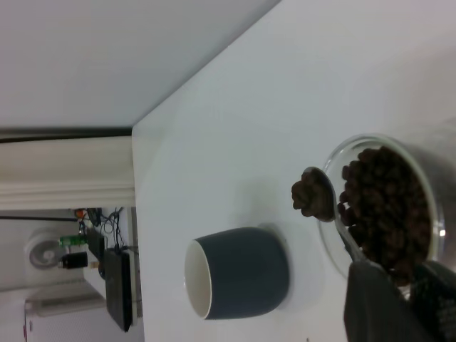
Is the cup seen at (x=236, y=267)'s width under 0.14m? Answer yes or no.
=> yes
